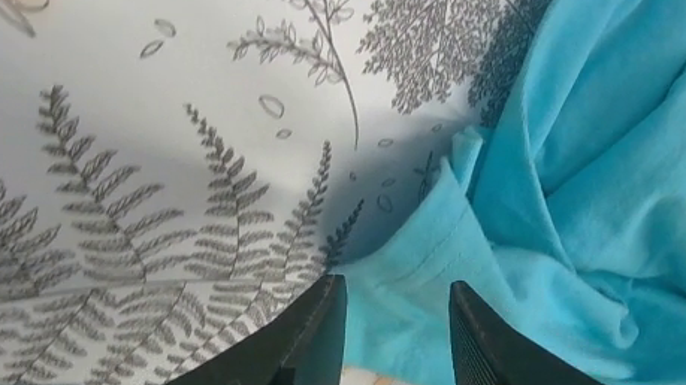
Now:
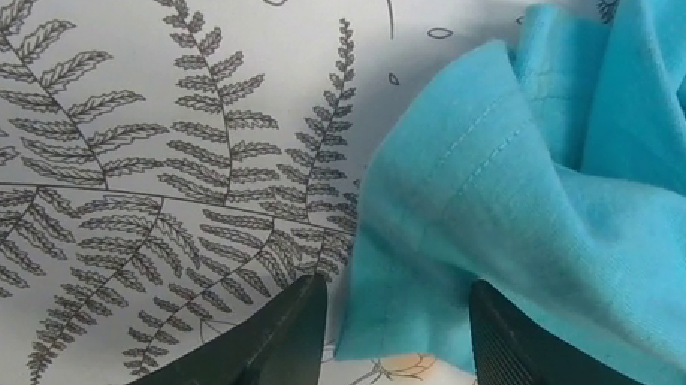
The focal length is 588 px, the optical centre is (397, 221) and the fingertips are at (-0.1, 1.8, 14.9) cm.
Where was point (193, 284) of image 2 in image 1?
[198, 339]
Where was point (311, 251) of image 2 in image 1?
[284, 300]
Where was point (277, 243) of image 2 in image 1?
[261, 299]
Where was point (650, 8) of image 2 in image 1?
[528, 135]
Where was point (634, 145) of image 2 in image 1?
[510, 215]
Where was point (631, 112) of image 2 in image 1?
[512, 196]
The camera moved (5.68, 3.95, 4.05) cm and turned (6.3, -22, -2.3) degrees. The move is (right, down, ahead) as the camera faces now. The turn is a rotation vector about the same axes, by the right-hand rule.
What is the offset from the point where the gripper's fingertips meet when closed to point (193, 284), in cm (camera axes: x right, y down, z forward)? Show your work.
Match in image 1: (198, 339)
Lens distortion: small
With the camera's turn undone = (198, 339) rotated by (-6.3, 22, 2.3) degrees = (423, 397)
Disparity in x = 423 - 193 = 230 px
Pixels from centre = 423 - 397 = 26 px
Depth = (focal length × move right - pixels from centre × move ahead) / disparity = (588 × 5.68 - 26 × 4.05) / 230 = (3339.84 - 105.3) / 230 = 3234.54 / 230 = 14.1 cm
Right of the camera = (x - centre x) × depth / focal length = (193 - 397) × 14.1 / 588 = -4.9 cm
Down from the camera = (y - centre y) × depth / focal length = (284 - 221) × 14.1 / 588 = 1.5 cm
Offset = (right, down, depth) - fingertips = (-4.9, 1.5, 14.1) - (-0.1, 1.8, 14.9) = (-4.8, -0.3, -0.8) cm
Between the fingers? maybe
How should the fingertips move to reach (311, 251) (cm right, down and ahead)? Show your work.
Match in image 1: (284, 300)
Lens distortion: small
With the camera's turn undone = (284, 300) rotated by (-6.3, 22, 2.3) degrees = (508, 368)
Disparity in x = 508 - 311 = 197 px
Pixels from centre = 508 - 397 = 111 px
Depth = (focal length × move right - pixels from centre × move ahead) / disparity = (588 × 5.68 - 111 × 4.05) / 197 = (3339.84 - 449.55) / 197 = 2890.29 / 197 = 14.7 cm
Right of the camera = (x - centre x) × depth / focal length = (311 - 397) × 14.7 / 588 = -2.1 cm
Down from the camera = (y - centre y) × depth / focal length = (251 - 221) × 14.7 / 588 = 0.8 cm
Offset = (right, down, depth) - fingertips = (-2.1, 0.8, 14.7) - (-0.1, 1.8, 14.9) = (-2.0, -1.0, -0.2) cm
Between the fingers? maybe
